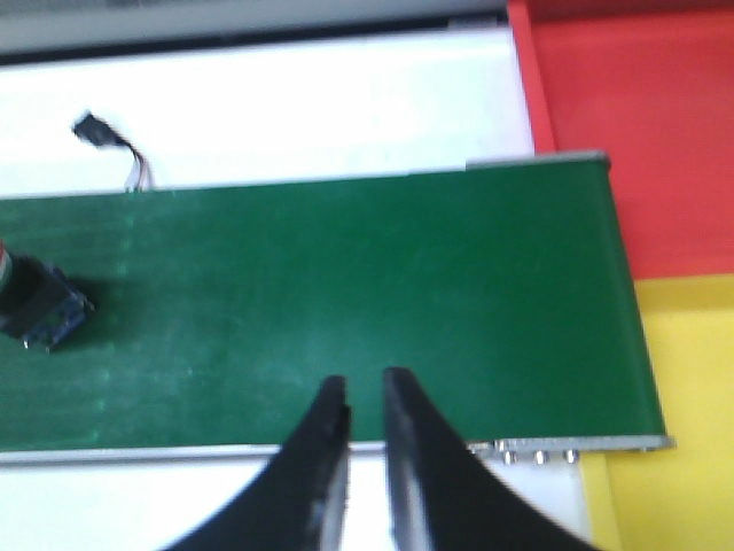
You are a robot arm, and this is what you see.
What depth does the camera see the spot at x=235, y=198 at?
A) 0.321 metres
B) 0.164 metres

A

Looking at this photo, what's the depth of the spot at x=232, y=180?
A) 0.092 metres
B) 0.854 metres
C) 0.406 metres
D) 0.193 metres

C

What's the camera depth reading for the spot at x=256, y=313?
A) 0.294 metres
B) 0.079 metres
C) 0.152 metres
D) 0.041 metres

A

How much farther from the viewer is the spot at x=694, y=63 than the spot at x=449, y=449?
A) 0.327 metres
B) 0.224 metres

A

